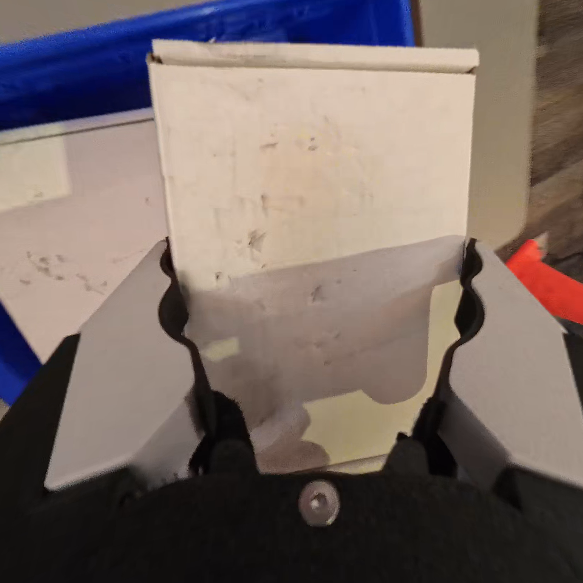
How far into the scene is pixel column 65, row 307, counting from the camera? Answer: approximately 8.5 in
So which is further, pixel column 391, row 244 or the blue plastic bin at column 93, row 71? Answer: the blue plastic bin at column 93, row 71
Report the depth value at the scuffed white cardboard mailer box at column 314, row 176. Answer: approximately 4.3 in
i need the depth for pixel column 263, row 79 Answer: approximately 3.9 in
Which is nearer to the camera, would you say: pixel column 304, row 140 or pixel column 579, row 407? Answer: pixel column 579, row 407
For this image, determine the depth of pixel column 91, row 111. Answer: approximately 8.6 in
